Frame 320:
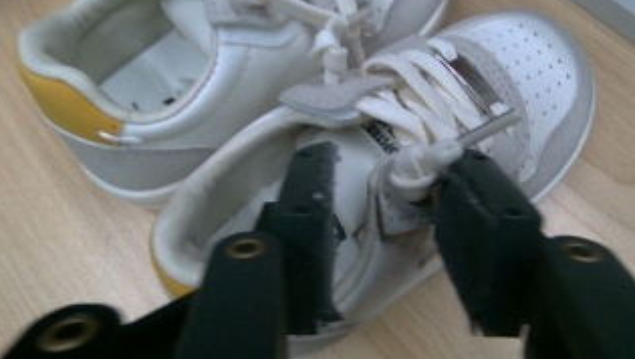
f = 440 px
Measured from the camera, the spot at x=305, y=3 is 13 cm away.
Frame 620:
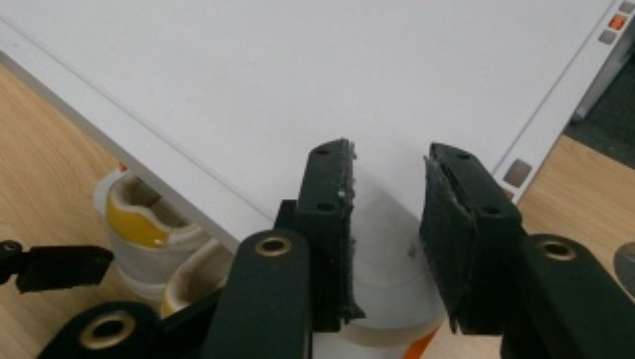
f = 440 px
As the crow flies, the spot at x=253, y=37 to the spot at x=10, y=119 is 31 cm.
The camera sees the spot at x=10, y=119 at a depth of 37 cm.
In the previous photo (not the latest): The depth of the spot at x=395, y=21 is 16 cm.
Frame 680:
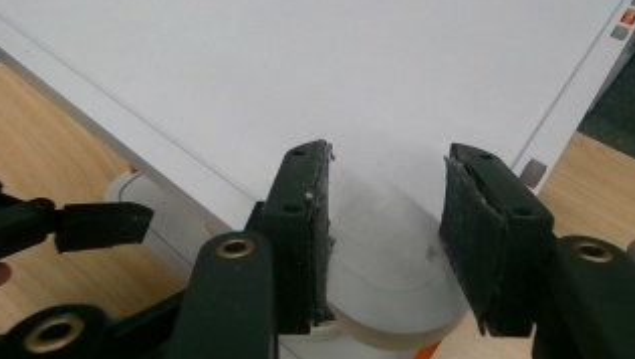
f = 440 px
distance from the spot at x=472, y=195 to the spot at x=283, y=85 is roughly 8 cm
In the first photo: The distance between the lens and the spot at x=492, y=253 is 7 cm.
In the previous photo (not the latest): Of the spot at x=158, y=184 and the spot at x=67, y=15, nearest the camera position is the spot at x=158, y=184.
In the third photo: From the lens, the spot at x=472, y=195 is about 8 cm away.
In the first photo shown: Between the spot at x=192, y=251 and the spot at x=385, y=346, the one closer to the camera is the spot at x=192, y=251.
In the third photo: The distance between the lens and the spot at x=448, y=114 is 13 cm.
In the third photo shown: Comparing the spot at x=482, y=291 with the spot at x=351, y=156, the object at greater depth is the spot at x=351, y=156.
